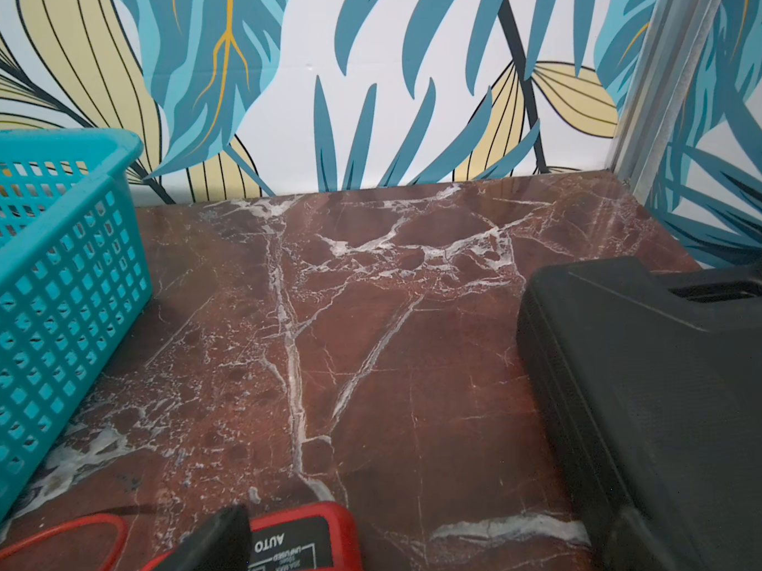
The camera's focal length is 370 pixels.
Prompt: What's the spacing between the jaw tips and the basket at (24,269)? A rough figure will do. Write numbers in words.
Response: one hundred ninety-nine millimetres

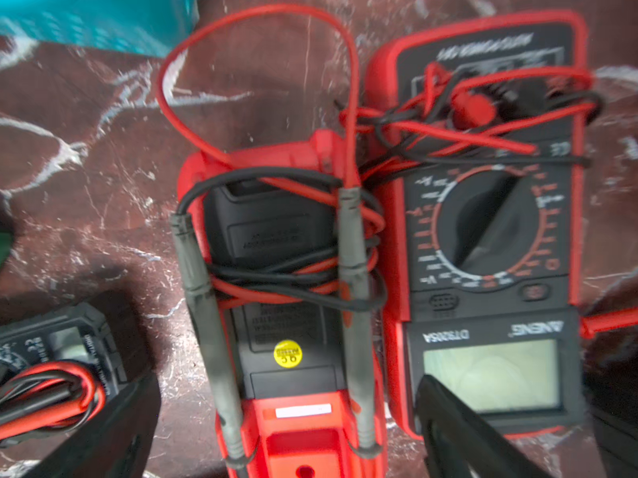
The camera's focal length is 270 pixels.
Prompt: What's the spacing between the jaw tips and the multimeter at (479,238)? A rough figure will do. Write numbers in words.
Response: one hundred two millimetres

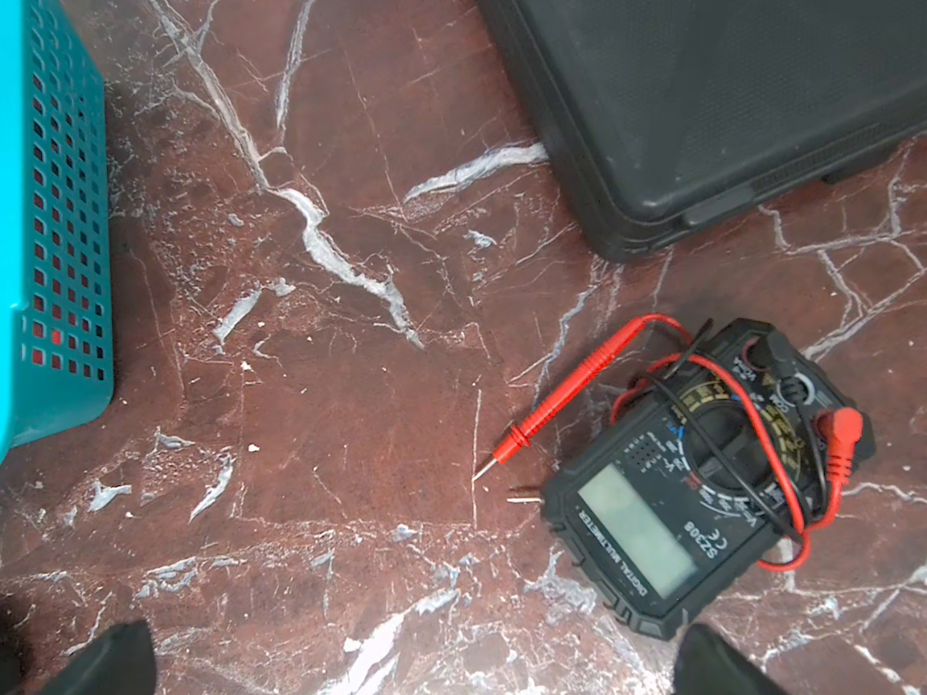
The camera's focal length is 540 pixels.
Prompt: What's the spacing between the jaw tips and the black multimeter at (651,512)? A rough figure will do. Write numbers in words.
Response: one hundred forty-six millimetres

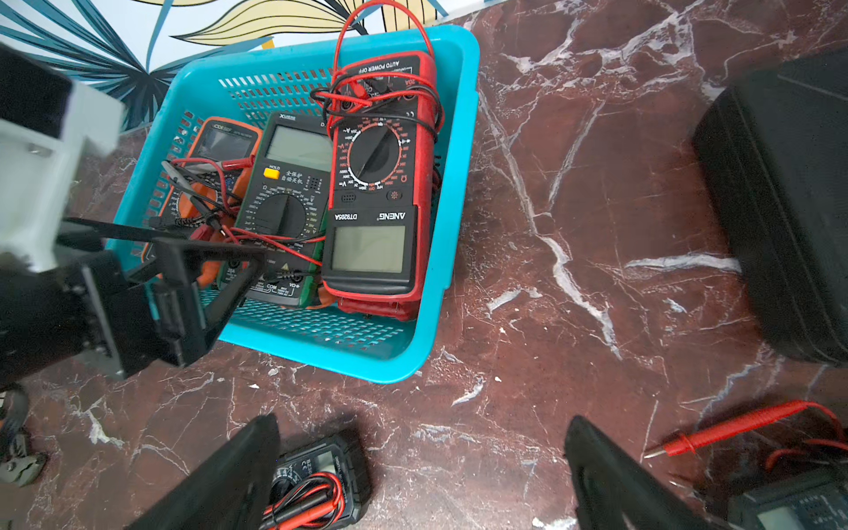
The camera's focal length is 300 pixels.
Prompt: What's the spacing between the jaw tips and the red probe at (770,414)? A rough figure will do. Write numbers in words.
Response: two hundred sixty-three millimetres

